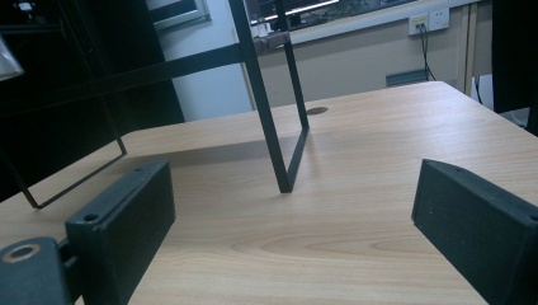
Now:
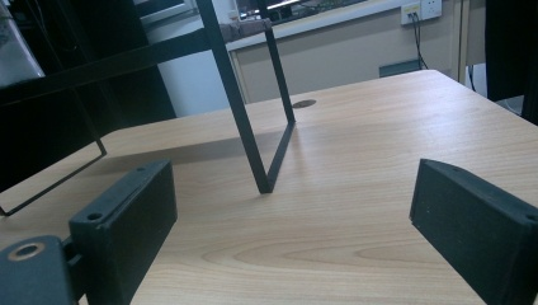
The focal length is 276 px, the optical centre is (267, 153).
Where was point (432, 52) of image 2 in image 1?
[438, 63]
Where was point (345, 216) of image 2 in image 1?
[361, 214]
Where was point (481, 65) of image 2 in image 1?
[487, 76]
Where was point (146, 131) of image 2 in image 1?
[163, 133]
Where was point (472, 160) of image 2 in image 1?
[477, 167]
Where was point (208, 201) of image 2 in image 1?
[232, 199]
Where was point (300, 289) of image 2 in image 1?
[323, 274]
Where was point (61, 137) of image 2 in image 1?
[73, 137]
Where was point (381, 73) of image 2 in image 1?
[388, 81]
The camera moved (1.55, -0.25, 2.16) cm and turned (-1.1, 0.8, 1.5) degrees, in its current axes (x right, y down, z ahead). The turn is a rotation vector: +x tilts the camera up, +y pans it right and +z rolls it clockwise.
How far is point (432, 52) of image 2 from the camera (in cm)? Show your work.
Same point in image 1: (438, 63)
Lens distortion: small
With the camera's turn undone = (438, 63) rotated by (1.1, -0.8, -1.5) degrees = (431, 53)
Shift in x = 431 - 432 = -1 px, too small to triangulate
Depth by eye ≈ 138.6 cm
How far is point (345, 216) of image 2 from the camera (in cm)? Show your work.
Same point in image 1: (361, 214)
Lens distortion: small
With the camera's turn undone = (361, 214) rotated by (1.1, -0.8, -1.5) degrees = (358, 206)
Shift in x = 358 - 345 = 13 px
Pixels from centre = 358 - 267 = 91 px
Depth = (focal length × move right - pixels from centre × move ahead) / shift = (276 × 1.55 - 91 × 2.16) / 13 = (427.8 - 196.56) / 13 = 231.24 / 13 = 17.8 cm
